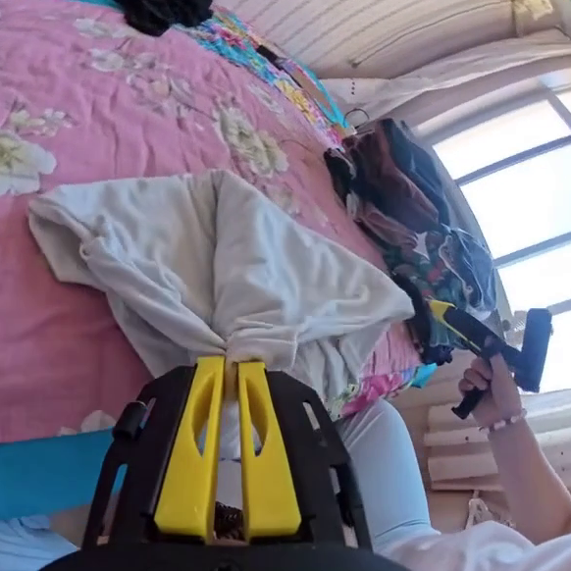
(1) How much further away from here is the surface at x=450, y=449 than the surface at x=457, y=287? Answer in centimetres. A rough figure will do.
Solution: The depth gap between the surface at x=457, y=287 and the farther surface at x=450, y=449 is 60 centimeters.
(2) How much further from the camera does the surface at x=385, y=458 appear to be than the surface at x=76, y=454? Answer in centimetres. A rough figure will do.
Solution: Subtracting the depth of the surface at x=76, y=454 from that of the surface at x=385, y=458 gives 27 centimeters.
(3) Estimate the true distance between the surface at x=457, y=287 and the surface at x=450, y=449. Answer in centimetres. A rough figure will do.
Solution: The distance from the surface at x=457, y=287 to the surface at x=450, y=449 is 119 centimeters.
